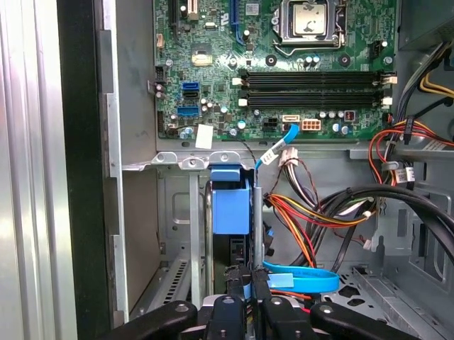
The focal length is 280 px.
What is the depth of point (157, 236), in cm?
31.3
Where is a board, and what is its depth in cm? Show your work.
Position in the image: (369, 18)
Opposite edges: (166, 70), (392, 70)
Size in the image = 392 - 166 = 226 px
Real size: about 23.6 cm
Distance = focal length * real size / size in the image = 280 * 23.6 / 226 = 29.2 cm
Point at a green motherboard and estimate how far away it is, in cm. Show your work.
Position in the image: (218, 46)
Opposite edges: (155, 70), (392, 70)
Size in the image = 392 - 155 = 237 px
Real size: about 24.7 cm
Distance = focal length * real size / size in the image = 280 * 24.7 / 237 = 29.2 cm
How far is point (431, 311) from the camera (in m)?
0.237
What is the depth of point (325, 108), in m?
0.289
